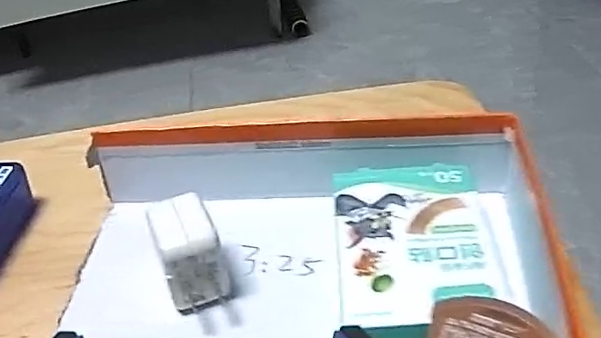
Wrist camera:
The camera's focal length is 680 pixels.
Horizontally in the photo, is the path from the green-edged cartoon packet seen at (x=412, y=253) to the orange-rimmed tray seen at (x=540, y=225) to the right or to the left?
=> right
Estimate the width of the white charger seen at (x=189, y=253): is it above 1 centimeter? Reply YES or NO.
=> YES
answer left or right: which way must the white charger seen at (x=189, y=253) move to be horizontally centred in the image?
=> right
